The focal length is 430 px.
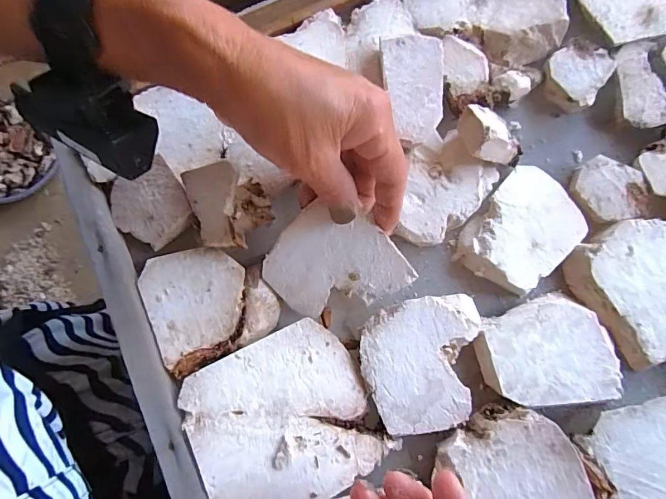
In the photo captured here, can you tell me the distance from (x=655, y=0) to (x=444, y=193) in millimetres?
207

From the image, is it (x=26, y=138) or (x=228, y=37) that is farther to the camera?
(x=26, y=138)

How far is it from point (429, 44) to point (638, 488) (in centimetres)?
29.8

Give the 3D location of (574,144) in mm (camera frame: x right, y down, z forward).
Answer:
(174, -76, 321)

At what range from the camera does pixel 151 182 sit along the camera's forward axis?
0.280 meters

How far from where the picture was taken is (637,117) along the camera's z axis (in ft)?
1.022

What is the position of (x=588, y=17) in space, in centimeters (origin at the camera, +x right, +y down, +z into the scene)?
(18.1, -16.5, 31.7)

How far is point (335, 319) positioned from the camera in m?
0.316

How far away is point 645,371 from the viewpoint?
11.25 inches

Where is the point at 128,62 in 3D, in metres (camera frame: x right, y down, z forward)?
(-0.096, -0.087, 0.198)

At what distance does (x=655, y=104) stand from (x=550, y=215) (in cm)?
11.1

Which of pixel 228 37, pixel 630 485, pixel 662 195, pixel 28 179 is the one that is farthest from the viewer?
pixel 28 179

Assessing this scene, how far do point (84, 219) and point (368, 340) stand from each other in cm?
20.1

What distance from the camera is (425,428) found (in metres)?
0.262

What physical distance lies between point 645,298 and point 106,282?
0.340m

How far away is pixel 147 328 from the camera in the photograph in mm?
265

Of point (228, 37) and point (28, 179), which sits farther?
point (28, 179)

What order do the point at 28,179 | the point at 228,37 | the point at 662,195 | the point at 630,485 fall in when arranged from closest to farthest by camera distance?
the point at 228,37 < the point at 630,485 < the point at 662,195 < the point at 28,179

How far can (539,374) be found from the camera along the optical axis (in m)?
0.270

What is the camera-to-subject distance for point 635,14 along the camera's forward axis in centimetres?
31.6

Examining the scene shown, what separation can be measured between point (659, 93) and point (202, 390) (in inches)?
14.29

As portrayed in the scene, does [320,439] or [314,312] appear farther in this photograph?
[314,312]

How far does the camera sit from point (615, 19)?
0.316 metres
